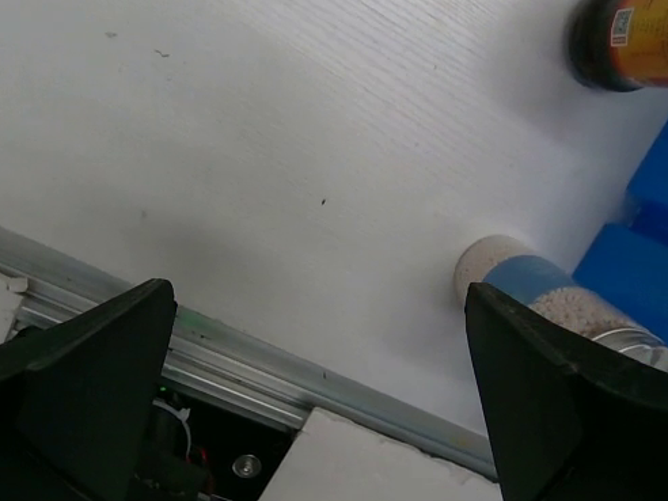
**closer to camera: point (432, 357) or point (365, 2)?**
Point (365, 2).

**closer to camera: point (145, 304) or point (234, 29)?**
Point (145, 304).

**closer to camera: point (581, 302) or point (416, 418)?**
Point (581, 302).

